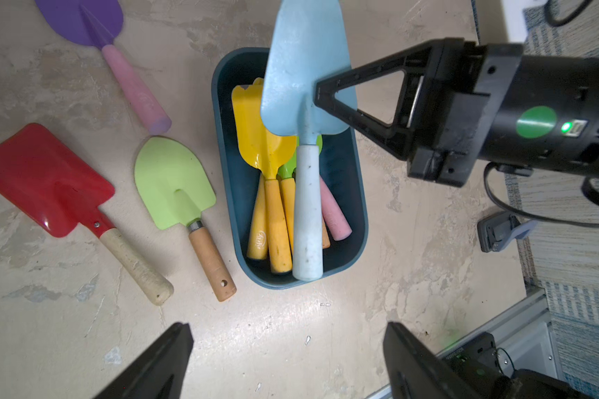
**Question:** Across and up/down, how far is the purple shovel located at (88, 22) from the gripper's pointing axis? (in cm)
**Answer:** To center the purple shovel located at (88, 22) on the tool axis, the gripper moves 21.2 centimeters to the left and 13.7 centimeters up.

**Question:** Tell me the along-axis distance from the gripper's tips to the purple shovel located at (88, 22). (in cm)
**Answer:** Looks like 23.9 centimeters.

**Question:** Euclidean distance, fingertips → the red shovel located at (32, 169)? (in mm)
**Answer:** About 279 millimeters from the red shovel located at (32, 169).

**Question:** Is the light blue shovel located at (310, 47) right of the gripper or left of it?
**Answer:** Pretty sure it's right.

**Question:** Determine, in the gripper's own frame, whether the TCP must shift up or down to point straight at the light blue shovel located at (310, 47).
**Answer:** For pointing at the light blue shovel located at (310, 47), the required vertical shift in the end effector's frame is up.

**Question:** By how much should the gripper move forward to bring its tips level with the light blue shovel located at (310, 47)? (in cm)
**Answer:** Around 12.3 centimeters to go.

